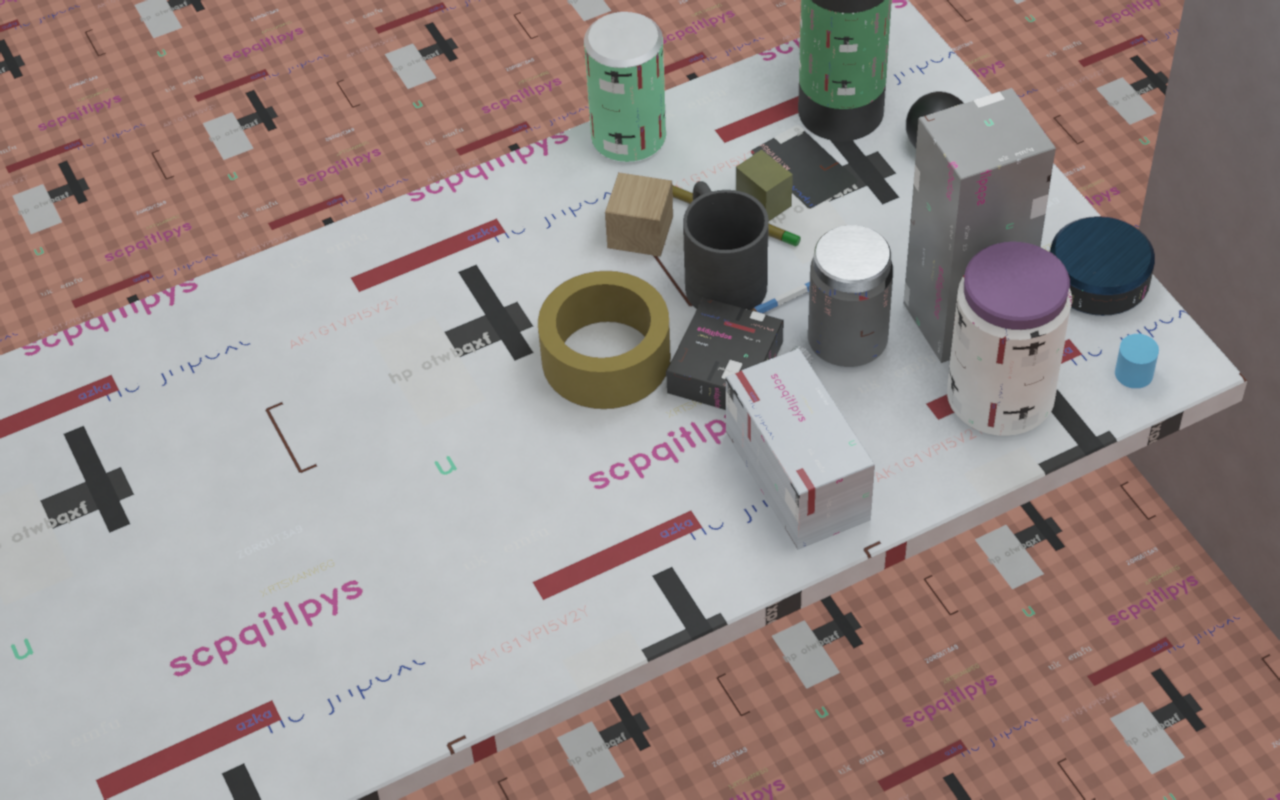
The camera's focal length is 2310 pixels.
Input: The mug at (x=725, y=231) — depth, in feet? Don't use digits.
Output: Six feet.
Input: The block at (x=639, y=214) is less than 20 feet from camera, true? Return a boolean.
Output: True
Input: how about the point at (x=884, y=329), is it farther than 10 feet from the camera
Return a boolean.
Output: False
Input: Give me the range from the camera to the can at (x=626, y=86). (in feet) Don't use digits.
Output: Six feet.
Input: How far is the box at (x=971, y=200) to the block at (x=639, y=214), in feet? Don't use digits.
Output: One foot.
